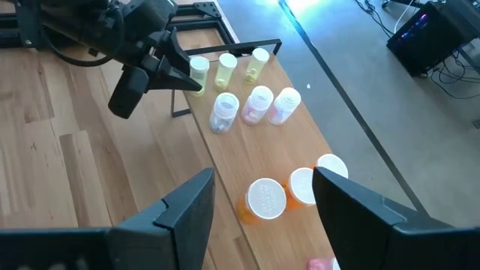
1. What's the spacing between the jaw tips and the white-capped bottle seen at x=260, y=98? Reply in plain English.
Distance from the fingertips to the white-capped bottle seen at x=260, y=98: 242 mm.
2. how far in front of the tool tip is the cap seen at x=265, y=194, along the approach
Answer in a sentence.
The fingertips would come level with the cap seen at x=265, y=194 after a forward move of 133 mm.
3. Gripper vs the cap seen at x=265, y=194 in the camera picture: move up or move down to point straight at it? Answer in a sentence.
For the fingers to point right at the cap seen at x=265, y=194, the wrist-cam view says move down.
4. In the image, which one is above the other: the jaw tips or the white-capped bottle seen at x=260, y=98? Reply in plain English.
In the image, the white-capped bottle seen at x=260, y=98 is above the jaw tips.
